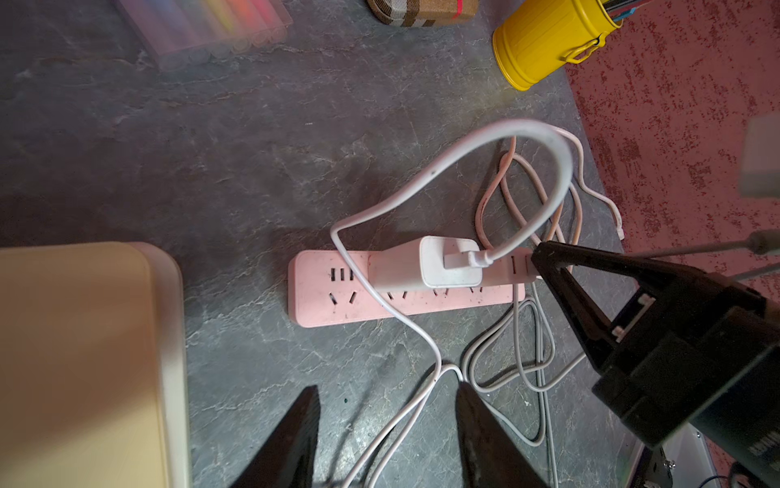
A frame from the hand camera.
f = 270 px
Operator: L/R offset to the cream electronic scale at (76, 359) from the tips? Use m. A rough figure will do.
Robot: left 0.12 m
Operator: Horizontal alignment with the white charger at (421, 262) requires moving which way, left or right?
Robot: right
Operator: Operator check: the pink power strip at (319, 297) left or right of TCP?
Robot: left
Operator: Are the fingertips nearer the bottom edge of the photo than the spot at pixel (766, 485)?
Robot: no
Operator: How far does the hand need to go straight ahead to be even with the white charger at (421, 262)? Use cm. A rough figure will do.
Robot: 6 cm
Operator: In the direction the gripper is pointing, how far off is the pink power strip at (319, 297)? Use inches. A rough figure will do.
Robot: 3 in
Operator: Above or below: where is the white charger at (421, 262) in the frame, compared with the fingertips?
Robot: above
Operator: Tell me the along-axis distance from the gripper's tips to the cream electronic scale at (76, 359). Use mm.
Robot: 14 mm
